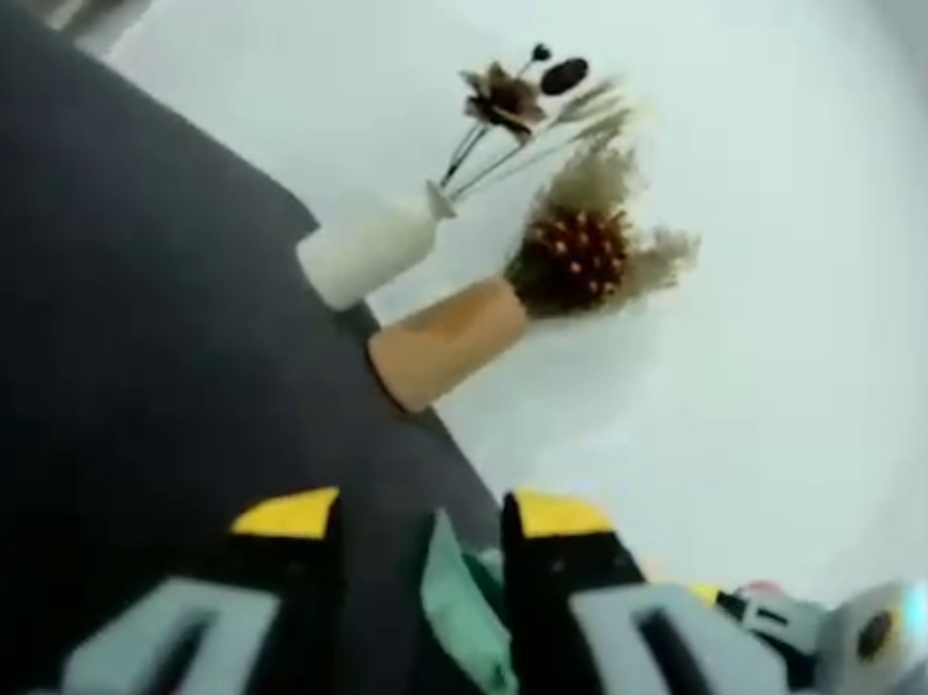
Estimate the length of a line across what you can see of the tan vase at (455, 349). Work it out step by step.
True span: about 7.1 cm
Edges: (428, 307), (471, 373)
Span in the image = sqrt((471 - 428)^2 + (373 - 307)^2) = 79 px
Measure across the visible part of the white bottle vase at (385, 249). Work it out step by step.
True span: about 5.8 cm
Edges: (364, 217), (401, 273)
Span in the image = sqrt((401 - 364)^2 + (273 - 217)^2) = 67 px
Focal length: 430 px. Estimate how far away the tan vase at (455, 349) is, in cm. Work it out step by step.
Depth = focal length * true span / span in the image = 430 * 7.1 / 79 = 38.6 cm
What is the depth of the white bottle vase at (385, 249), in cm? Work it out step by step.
Depth = focal length * true span / span in the image = 430 * 5.8 / 67 = 37.2 cm
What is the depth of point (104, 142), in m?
0.146
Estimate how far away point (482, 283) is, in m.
0.392
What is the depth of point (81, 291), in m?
0.100
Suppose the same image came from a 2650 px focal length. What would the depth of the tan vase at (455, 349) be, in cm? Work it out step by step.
Depth = focal length * true span / span in the image = 2650 * 7.1 / 79 = 238.2 cm
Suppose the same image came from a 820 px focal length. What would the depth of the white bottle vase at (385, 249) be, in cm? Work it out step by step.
Depth = focal length * true span / span in the image = 820 * 5.8 / 67 = 71.0 cm
